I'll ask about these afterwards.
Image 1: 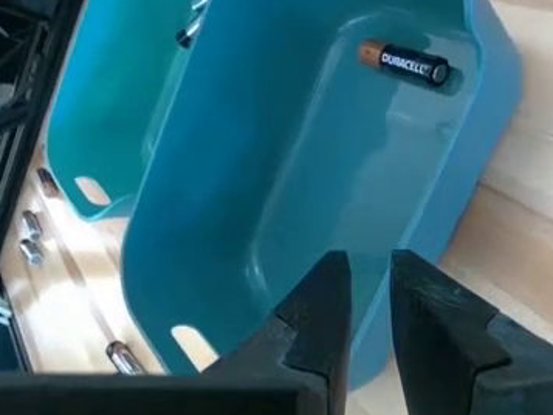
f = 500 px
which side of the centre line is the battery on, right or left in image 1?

right

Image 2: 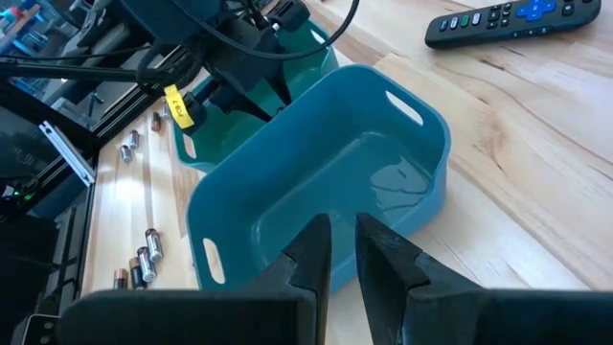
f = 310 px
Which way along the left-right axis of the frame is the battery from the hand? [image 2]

left

